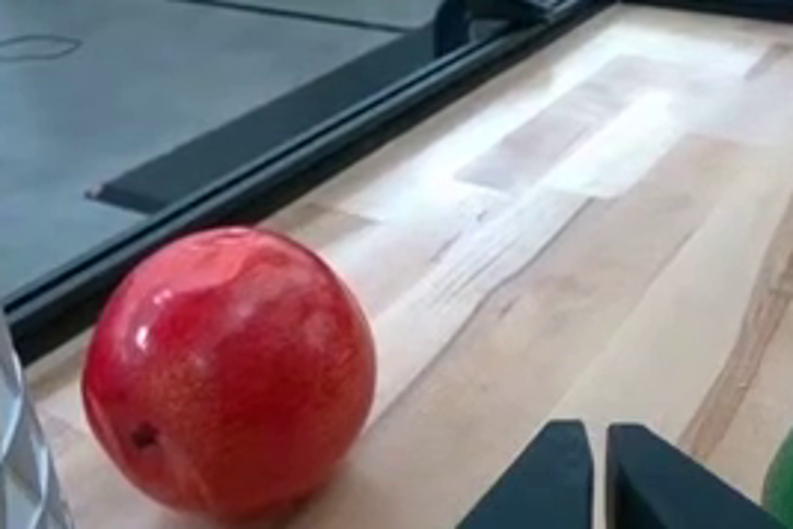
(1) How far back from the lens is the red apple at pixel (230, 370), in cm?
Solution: 25.0 cm or so.
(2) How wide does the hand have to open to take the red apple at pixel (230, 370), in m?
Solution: The red apple at pixel (230, 370): about 0.079 m.
